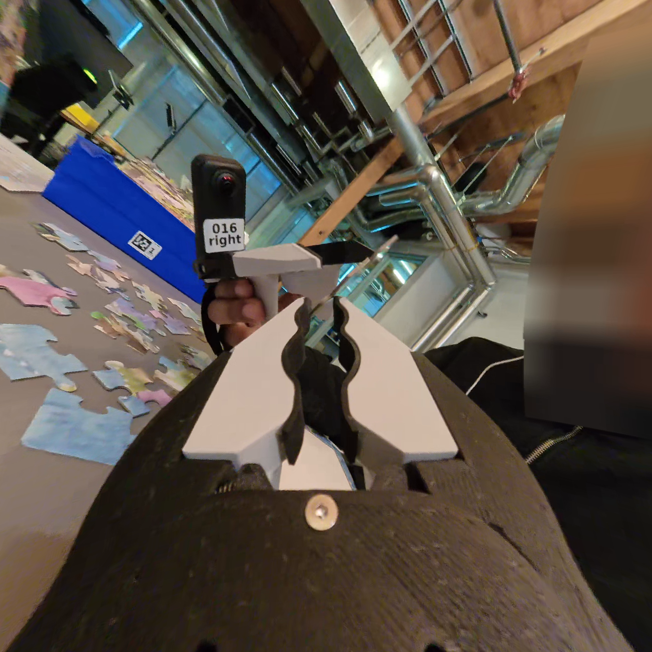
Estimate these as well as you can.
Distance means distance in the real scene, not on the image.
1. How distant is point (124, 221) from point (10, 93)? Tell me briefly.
Straight-line distance, point (10, 93) to point (124, 221): 187.0 cm.
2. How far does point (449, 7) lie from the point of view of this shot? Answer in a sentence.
Looking through the camera, point (449, 7) is about 219.9 cm away.
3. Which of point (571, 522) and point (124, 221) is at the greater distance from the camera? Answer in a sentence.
Of the pair point (571, 522) and point (124, 221), the one farther out is point (124, 221).
